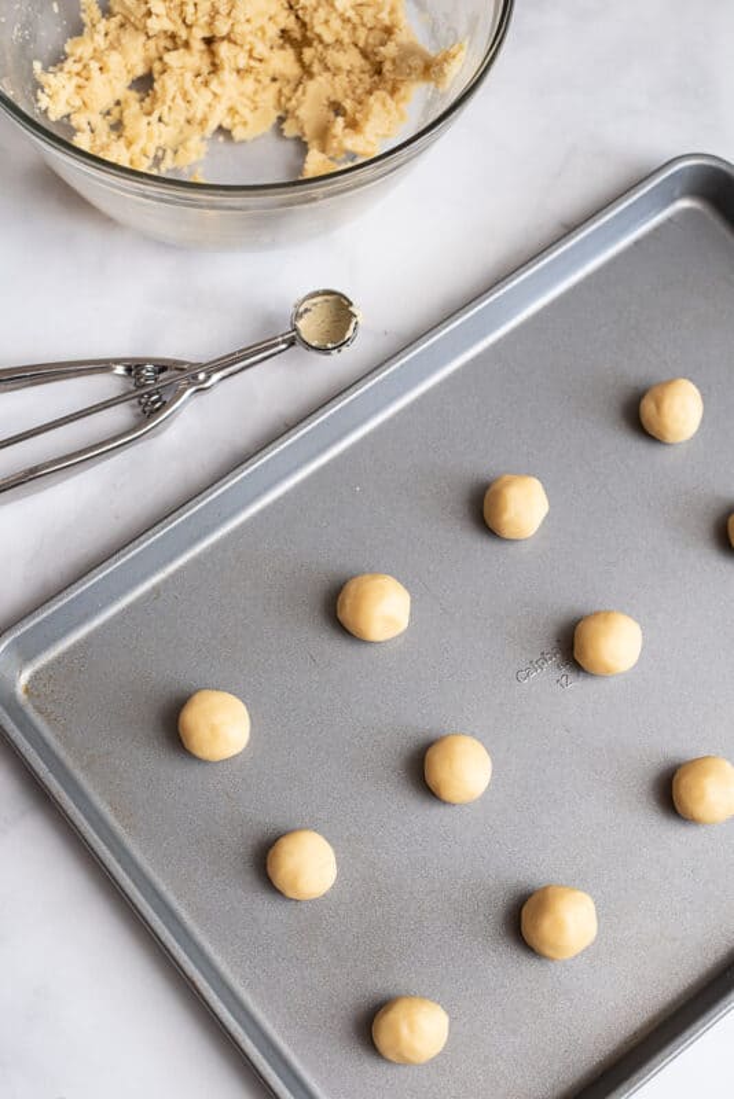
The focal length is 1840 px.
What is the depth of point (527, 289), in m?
0.86
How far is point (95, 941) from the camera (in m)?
0.79
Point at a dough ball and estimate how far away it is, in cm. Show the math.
Pixel: (558, 922)
Edge pixels: (520, 921), (595, 922)
Apparent size = sqrt((595 - 520)^2 + (922 - 921)^2) = 75 px
True size ≈ 3.2 cm
Depth = focal length * true size / apparent size = 1840 * 3.2 / 75 = 78.5 cm
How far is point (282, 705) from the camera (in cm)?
81.4
